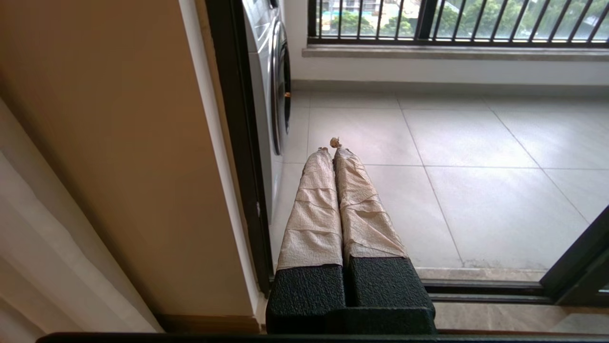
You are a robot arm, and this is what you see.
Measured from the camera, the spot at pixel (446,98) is two hundred twenty-four centimetres away.
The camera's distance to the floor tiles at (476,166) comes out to one hundred sixty-three centimetres.
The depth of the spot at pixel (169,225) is sixty-six centimetres.
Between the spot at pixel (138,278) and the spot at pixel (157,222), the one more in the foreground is the spot at pixel (157,222).
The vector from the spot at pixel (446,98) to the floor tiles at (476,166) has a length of eighty centimetres.
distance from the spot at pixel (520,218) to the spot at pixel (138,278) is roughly one hundred forty-nine centimetres
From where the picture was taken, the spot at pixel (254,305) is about ninety centimetres away.
